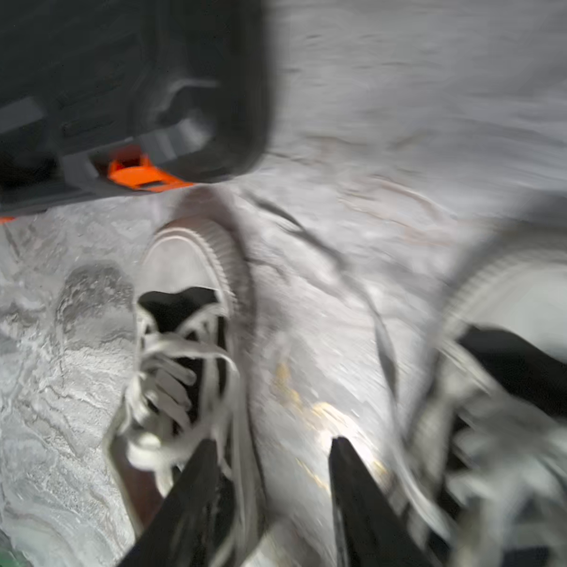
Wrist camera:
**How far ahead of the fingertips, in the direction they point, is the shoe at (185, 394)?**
It's 79 mm.

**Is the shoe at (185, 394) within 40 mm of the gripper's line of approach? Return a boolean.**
false

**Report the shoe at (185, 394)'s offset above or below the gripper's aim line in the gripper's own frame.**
Shift 57 mm down.

